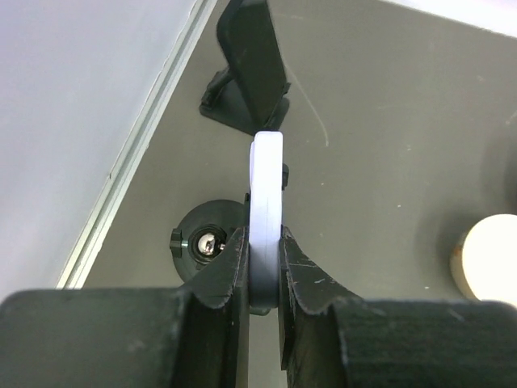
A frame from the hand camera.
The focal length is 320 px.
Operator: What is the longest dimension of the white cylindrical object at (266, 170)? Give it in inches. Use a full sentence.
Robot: Taking its longest dimension, the white cylindrical object at (266, 170) measures about 2.7 inches.
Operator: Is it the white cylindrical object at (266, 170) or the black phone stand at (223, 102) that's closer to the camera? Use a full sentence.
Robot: Of the two, the white cylindrical object at (266, 170) and the black phone stand at (223, 102), the one nearest the camera is the white cylindrical object.
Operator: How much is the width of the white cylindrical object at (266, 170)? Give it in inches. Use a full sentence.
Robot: The span of the white cylindrical object at (266, 170) from edge to edge is 0.5 inches.
